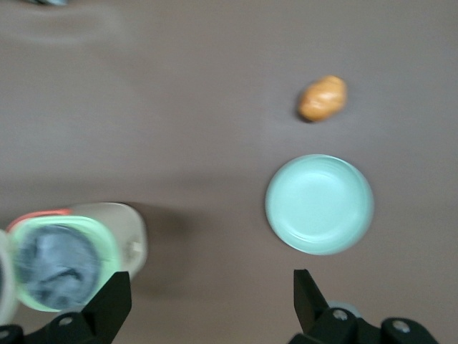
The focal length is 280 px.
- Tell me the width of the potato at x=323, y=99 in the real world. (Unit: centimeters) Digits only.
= 6.8
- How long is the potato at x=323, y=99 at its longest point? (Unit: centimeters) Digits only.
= 9.8
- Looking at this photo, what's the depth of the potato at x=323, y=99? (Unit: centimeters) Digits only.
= 49.9
